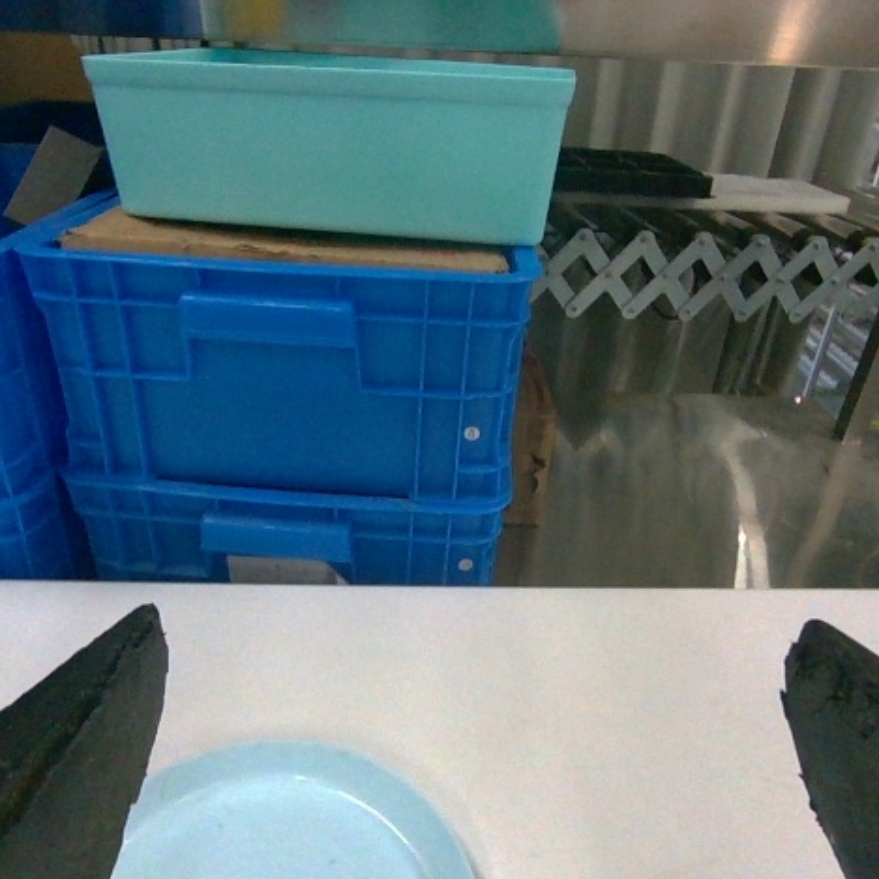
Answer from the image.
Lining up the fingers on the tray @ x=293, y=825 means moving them 6.3 centimetres to the left and 25.1 centimetres down.
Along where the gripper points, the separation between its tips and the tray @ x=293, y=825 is 14.1 centimetres.
